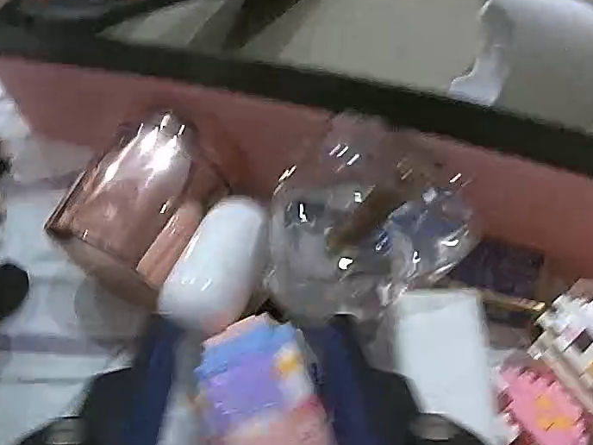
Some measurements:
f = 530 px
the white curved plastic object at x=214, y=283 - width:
2 cm.
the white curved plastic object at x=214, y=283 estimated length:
4 cm.
